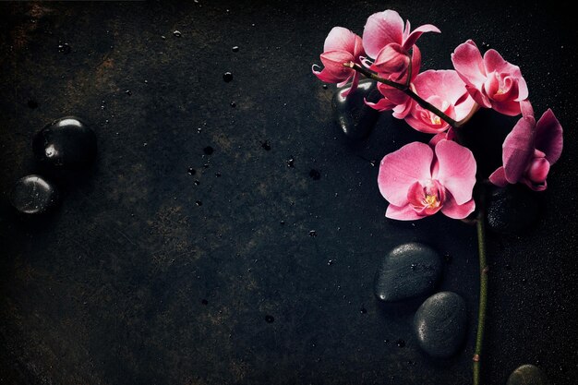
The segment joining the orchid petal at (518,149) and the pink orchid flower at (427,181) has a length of 7cm.
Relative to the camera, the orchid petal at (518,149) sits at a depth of 43cm.
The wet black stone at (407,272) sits 50cm from the camera.
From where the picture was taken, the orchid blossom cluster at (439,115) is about 44cm away.
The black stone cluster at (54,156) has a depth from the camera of 50cm.
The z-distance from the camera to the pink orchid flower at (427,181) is 46cm.
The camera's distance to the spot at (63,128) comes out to 50cm.
